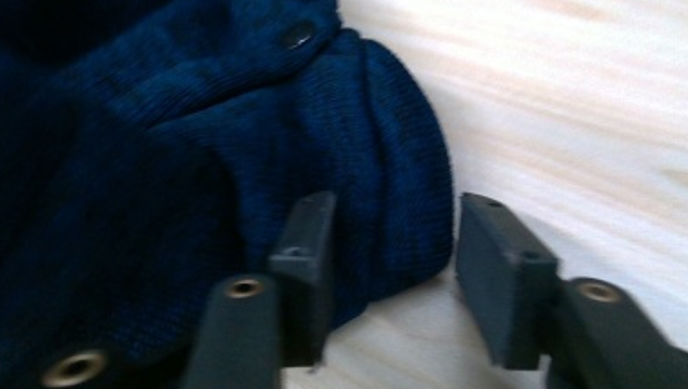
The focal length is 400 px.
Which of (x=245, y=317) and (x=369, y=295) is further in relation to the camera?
(x=369, y=295)

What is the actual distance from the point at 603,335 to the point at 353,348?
0.239ft

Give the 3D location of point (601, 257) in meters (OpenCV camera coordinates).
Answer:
(0.073, 0.018, 0.108)

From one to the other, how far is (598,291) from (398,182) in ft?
0.16

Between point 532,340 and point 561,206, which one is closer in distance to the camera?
point 532,340

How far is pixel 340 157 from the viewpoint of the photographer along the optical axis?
0.11m

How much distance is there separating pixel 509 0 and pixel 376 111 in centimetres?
9.0

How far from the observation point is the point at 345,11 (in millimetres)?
176

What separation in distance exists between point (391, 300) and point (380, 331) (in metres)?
0.01

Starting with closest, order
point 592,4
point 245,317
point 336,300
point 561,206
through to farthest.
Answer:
point 245,317 → point 336,300 → point 561,206 → point 592,4

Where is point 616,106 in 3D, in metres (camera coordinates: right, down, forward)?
(0.089, -0.029, 0.125)

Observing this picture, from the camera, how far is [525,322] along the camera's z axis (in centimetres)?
6.8

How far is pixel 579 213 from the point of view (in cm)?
11.4

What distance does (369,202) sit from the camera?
0.321ft

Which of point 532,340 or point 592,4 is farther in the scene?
point 592,4

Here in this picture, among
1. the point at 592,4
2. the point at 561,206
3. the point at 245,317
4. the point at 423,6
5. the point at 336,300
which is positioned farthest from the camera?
the point at 423,6

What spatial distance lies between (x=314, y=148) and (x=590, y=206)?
8.3cm

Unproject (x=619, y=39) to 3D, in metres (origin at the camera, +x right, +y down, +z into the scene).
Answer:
(0.098, -0.055, 0.136)

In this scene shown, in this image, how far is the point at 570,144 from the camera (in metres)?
0.12

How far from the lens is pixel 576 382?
0.06 m

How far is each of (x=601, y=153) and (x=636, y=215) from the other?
0.071 ft

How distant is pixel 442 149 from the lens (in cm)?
10.3

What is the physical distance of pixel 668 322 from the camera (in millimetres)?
98
